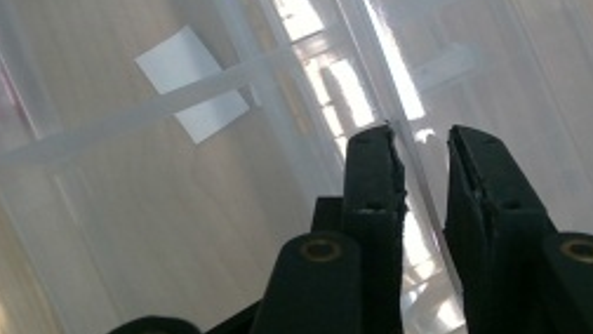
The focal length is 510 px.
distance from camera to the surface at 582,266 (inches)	2.4
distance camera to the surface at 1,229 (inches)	10.4
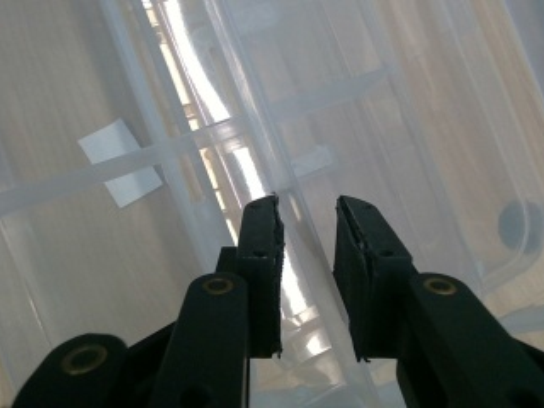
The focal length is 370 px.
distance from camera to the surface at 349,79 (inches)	11.3
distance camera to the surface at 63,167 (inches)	9.4
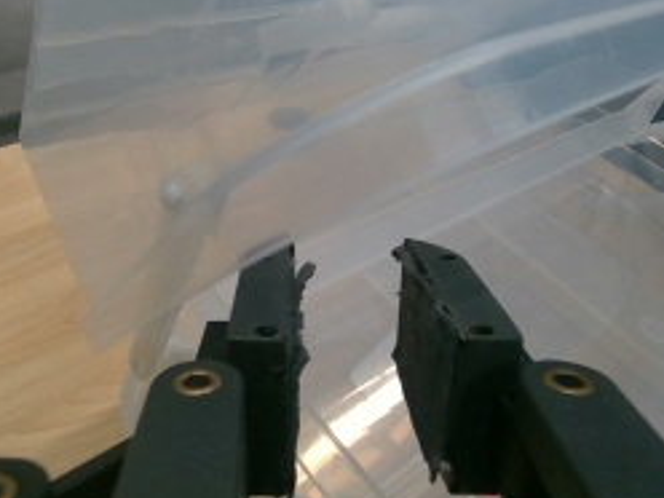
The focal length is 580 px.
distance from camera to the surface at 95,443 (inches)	11.6
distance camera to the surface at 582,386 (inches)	2.9
